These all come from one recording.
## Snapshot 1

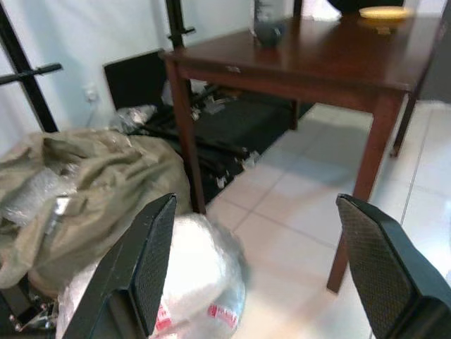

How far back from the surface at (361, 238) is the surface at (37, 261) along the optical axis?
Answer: 541 mm
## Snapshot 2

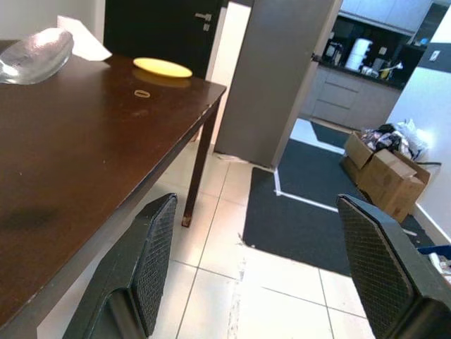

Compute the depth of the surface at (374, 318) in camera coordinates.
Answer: 80 mm
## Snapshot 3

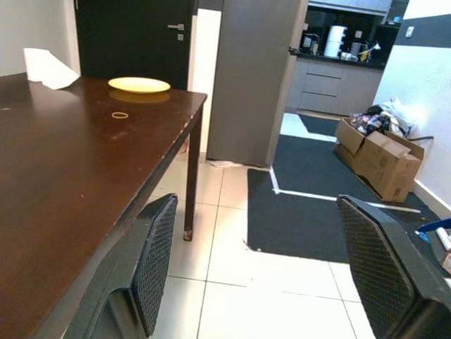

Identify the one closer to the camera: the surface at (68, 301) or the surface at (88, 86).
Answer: the surface at (68, 301)
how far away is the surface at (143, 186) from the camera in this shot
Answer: 402 mm
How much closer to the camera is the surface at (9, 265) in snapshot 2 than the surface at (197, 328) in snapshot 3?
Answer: 688 mm
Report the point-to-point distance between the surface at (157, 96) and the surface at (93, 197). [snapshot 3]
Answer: 582 mm
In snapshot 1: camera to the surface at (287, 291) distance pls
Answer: 902 mm
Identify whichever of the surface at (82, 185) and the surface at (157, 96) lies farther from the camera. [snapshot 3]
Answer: the surface at (157, 96)
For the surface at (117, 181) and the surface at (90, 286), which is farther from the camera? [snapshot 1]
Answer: the surface at (117, 181)
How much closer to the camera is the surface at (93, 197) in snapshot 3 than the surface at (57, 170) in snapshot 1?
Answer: 519 mm
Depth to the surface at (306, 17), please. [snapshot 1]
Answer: 1277 mm
